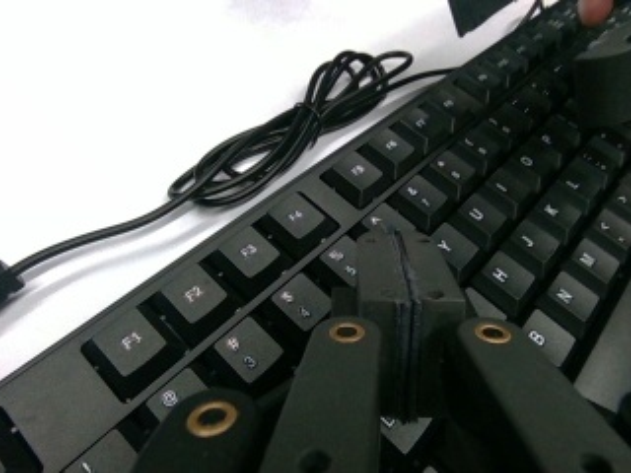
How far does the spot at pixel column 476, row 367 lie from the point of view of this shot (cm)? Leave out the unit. 6.1
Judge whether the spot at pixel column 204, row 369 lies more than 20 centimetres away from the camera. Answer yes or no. no
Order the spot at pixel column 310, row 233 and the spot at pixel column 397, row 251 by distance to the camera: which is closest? spot at pixel column 397, row 251
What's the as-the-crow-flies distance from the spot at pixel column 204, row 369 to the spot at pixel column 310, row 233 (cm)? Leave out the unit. 4.8
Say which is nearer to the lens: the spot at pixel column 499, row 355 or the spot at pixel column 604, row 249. spot at pixel column 499, row 355
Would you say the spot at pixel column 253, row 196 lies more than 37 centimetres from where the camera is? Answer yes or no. no
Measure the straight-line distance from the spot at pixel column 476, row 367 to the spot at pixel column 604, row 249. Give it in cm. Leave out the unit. 10.9
